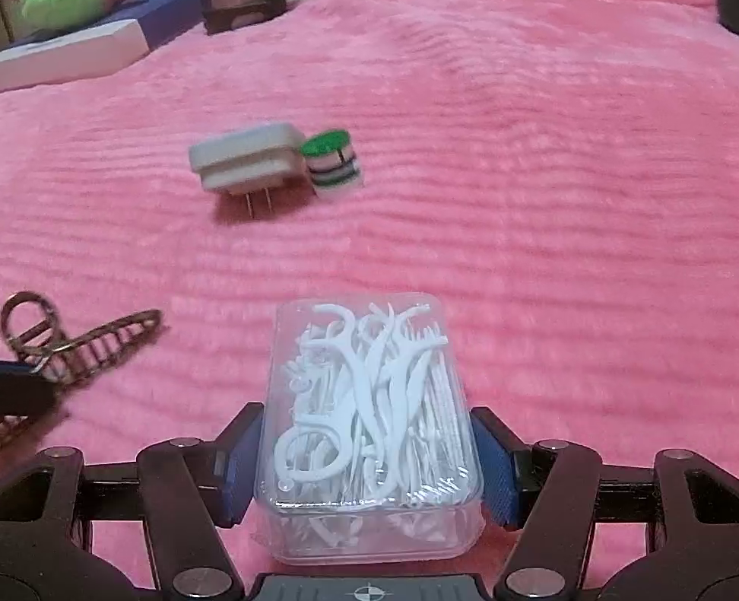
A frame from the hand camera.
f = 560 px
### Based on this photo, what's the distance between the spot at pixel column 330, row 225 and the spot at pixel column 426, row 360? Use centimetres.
Around 16.5 centimetres.

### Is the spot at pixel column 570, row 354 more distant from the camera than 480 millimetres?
No.

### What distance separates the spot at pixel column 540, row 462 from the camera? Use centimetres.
Around 9.6 centimetres.

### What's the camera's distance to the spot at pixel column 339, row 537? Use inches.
Around 4.7 inches.

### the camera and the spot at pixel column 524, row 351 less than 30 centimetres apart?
Yes.

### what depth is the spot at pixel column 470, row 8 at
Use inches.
Around 21.4 inches.

